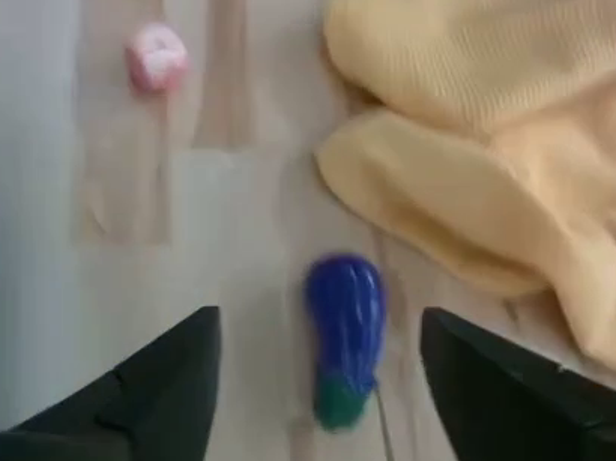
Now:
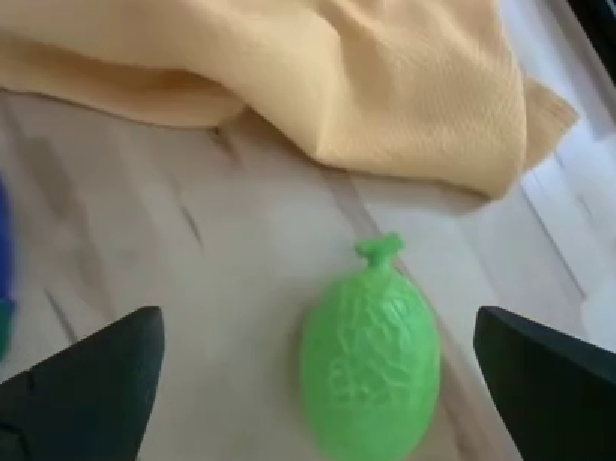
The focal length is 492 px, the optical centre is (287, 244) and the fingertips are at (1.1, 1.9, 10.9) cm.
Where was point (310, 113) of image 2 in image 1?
[592, 314]
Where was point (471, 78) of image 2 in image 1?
out of view
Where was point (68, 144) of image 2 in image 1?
[410, 279]
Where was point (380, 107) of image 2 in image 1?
out of view
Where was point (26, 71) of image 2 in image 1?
[400, 222]
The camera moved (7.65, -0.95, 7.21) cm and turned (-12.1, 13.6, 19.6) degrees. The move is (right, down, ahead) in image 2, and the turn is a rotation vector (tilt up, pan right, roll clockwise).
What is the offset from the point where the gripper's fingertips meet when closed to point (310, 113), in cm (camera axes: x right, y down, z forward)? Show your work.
In image 1: (592, 314)
Lens distortion: small
Without the rotation = (592, 314) rotated by (12.1, -13.6, -19.6) degrees = (441, 132)
Shift in x = 441 - 310 = 131 px
Pixels from centre = 441 - 287 = 154 px
Depth = (focal length × move right - pixels from centre × move ahead) / shift = (492 × 7.65 - 154 × 7.21) / 131 = (3763.8 - 1110.34) / 131 = 2653.46 / 131 = 20.3 cm
Right of the camera = (x - centre x) × depth / focal length = (310 - 287) × 20.3 / 492 = 0.9 cm
Down from the camera = (y - centre y) × depth / focal length = (113 - 244) × 20.3 / 492 = -5.4 cm
Offset = (right, down, depth) - fingertips = (0.9, -5.4, 20.3) - (1.1, 1.9, 10.9) = (-0.2, -7.3, 9.4) cm
Would the fingertips close on that exact spot? no
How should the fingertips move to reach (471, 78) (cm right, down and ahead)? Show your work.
In image 1: out of view, so can't triangulate
Depth by eye ≈ 22.6 cm
Right of the camera = (x - centre x) × depth / focal length = (471 - 287) × 22.6 / 492 = 8.5 cm
Down from the camera = (y - centre y) × depth / focal length = (78 - 244) × 22.6 / 492 = -7.6 cm
Offset = (right, down, depth) - fingertips = (8.5, -7.6, 22.6) - (1.1, 1.9, 10.9) = (7.4, -9.5, 11.7) cm
Would the fingertips close on that exact spot? no
